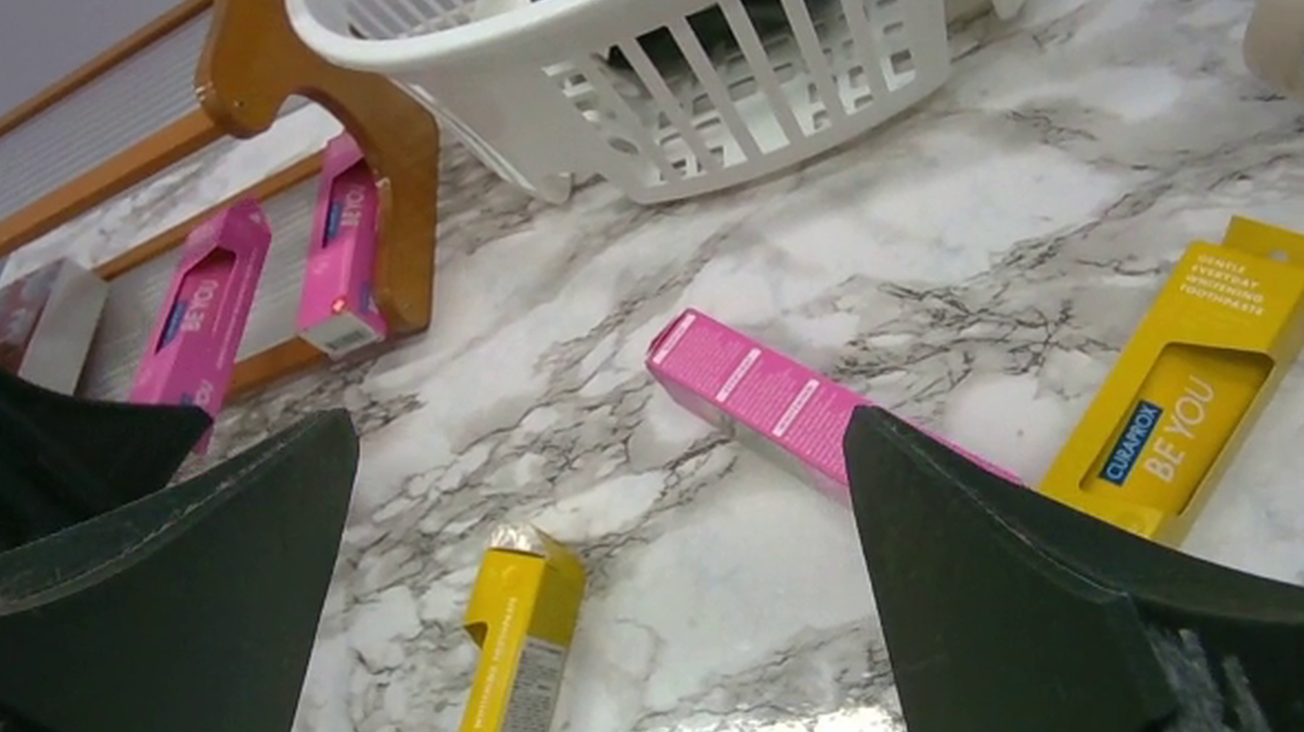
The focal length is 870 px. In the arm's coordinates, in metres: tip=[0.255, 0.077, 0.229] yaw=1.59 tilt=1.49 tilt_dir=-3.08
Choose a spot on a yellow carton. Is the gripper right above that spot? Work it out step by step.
Yellow carton: at (1230, 323)
Going straight down, the gripper lands at: (893, 678)
Gap right in the image ≈ 0.137 m
Gap up in the image ≈ 0.089 m
Image right, in the arm's axes = (cos(yaw), sin(yaw)) = (cos(1.59), sin(1.59)) = (-0.019, 1.000)
Image up, in the arm's axes = (-sin(yaw), cos(yaw)) = (-1.000, -0.019)
Move = gap right × image right + gap up × image up = 0.137 × (-0.019, 1.000) + 0.089 × (-1.000, -0.019) = (-0.092, 0.135) m
Goal = tip + move = (0.255, 0.077) + (-0.092, 0.135) = (0.163, 0.212) m
Distance to move = √((-0.092)² + 0.135²) = 0.163 m
Lined up (within 0.02 m)? 0.163 ≥ 0.02, so no
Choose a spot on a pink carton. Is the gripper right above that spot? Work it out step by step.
Pink carton: at (190, 356)
Going straight down, the gripper lands at: (893, 678)
Gap right in the image ≈ -0.313 m
Gap up in the image ≈ 0.175 m
Image right, in the arm's axes = (cos(yaw), sin(yaw)) = (cos(1.59), sin(1.59)) = (-0.019, 1.000)
Image up, in the arm's axes = (-sin(yaw), cos(yaw)) = (-1.000, -0.019)
Move = gap right × image right + gap up × image up = -0.313 × (-0.019, 1.000) + 0.175 × (-1.000, -0.019) = (-0.169, -0.316) m
Goal = tip + move = (0.255, 0.077) + (-0.169, -0.316) = (0.086, -0.239) m
Distance to move = √((-0.169)² + (-0.316)²) = 0.358 m
Lined up (within 0.02 m)? 0.358 ≥ 0.02, so no
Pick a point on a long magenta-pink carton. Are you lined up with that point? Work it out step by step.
Long magenta-pink carton: at (779, 406)
Going straight down, the gripper lands at: (893, 678)
Gap right in the image ≈ -0.017 m
Gap up in the image ≈ 0.095 m
Image right, in the arm's axes = (cos(yaw), sin(yaw)) = (cos(1.59), sin(1.59)) = (-0.019, 1.000)
Image up, in the arm's axes = (-sin(yaw), cos(yaw)) = (-1.000, -0.019)
Move = gap right × image right + gap up × image up = -0.017 × (-0.019, 1.000) + 0.095 × (-1.000, -0.019) = (-0.095, -0.019) m
Goal = tip + move = (0.255, 0.077) + (-0.095, -0.019) = (0.160, 0.058) m
Distance to move = √((-0.095)² + (-0.019)²) = 0.097 m
Lined up (within 0.02 m)? 0.097 ≥ 0.02, so no
